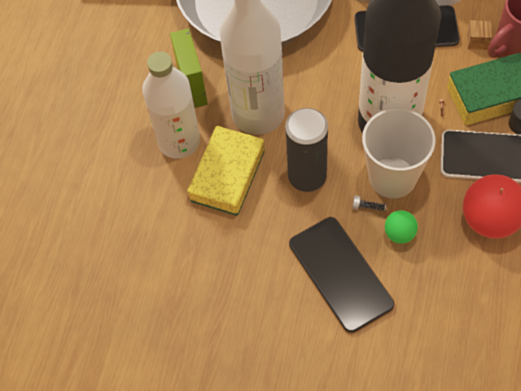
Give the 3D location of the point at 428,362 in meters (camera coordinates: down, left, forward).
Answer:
(0.204, -0.206, 1.138)

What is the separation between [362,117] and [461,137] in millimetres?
139

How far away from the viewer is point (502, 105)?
1270 millimetres

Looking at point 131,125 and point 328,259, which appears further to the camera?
point 131,125

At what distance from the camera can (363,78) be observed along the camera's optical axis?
119.2 centimetres

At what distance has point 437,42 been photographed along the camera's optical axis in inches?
53.12

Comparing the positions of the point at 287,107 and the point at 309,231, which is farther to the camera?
the point at 287,107

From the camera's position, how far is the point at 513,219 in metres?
1.155

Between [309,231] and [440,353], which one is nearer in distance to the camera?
[440,353]

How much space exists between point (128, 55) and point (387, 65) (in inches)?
17.20

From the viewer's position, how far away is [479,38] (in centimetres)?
132.7

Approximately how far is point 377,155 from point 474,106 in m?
0.149

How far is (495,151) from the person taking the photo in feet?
4.137

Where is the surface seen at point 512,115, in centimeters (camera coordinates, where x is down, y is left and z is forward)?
(-10.9, -34.3, 126.4)

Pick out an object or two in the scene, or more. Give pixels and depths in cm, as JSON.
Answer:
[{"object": "phone", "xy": [341, 274], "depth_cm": 118.8}, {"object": "ball", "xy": [400, 226], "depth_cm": 118.0}]

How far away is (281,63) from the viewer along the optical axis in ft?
3.940

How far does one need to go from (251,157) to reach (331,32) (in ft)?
0.846

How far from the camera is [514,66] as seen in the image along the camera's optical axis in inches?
50.72
